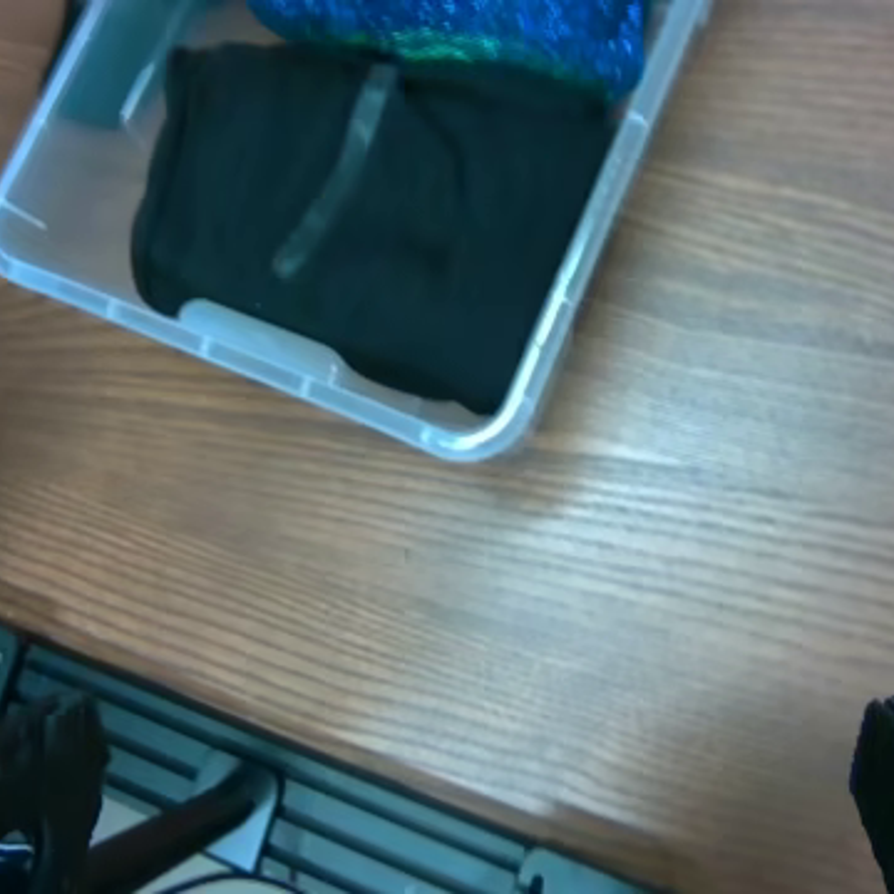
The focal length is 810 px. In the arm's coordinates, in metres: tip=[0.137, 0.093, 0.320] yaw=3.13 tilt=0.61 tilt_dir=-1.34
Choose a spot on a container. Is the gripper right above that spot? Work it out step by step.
Container: pixel (68, 194)
Where the gripper would land: (587, 613)
Offset right in the picture ≈ -0.249 m
Offset up in the picture ≈ 0.204 m
Picture right, in the arm's axes = (cos(yaw), sin(yaw)) = (cos(3.13), sin(3.13)) = (-1.000, 0.012)
Picture up, in the arm's axes = (-sin(yaw), cos(yaw)) = (-0.012, -1.000)
Move = offset right × picture right + offset up × picture up = -0.249 × (-1.000, 0.012) + 0.204 × (-0.012, -1.000) = (0.247, -0.207) m
New position = tip + move = (0.137, 0.093) + (0.247, -0.207) = (0.384, -0.114) m
Length of the move = √(0.247² + (-0.207)²) = 0.322 m
Lined up (within 0.02 m)? 0.322 ≥ 0.02, so no
